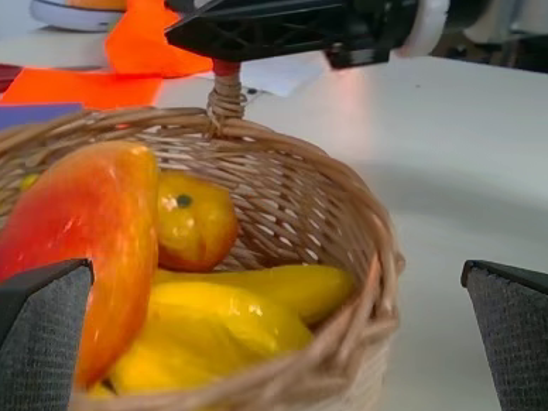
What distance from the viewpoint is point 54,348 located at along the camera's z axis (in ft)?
0.27

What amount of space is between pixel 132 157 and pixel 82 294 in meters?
0.12

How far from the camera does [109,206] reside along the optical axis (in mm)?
186

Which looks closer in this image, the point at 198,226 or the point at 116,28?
the point at 198,226

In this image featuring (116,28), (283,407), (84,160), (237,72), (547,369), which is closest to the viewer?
(547,369)

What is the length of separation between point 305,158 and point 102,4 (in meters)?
0.63

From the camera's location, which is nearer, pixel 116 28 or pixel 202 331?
pixel 202 331

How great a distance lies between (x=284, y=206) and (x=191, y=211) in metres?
0.05

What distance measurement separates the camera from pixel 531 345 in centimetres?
8.5

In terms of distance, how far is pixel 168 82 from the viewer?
633 mm

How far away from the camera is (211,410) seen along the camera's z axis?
13.5 cm

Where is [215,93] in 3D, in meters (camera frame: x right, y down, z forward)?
(-0.029, -0.054, 0.273)

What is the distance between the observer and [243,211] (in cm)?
30.0

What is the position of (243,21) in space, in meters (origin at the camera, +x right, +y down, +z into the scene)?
(-0.012, -0.072, 0.224)

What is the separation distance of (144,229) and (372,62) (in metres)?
0.13

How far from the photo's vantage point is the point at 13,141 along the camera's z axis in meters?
0.25

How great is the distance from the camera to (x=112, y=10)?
30.76 inches

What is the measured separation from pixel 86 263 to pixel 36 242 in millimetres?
83

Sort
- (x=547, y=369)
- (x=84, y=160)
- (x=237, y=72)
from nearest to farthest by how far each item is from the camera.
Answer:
1. (x=547, y=369)
2. (x=84, y=160)
3. (x=237, y=72)

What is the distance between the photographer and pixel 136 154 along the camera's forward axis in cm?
21.5

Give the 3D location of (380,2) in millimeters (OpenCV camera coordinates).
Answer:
(42, -81, 233)
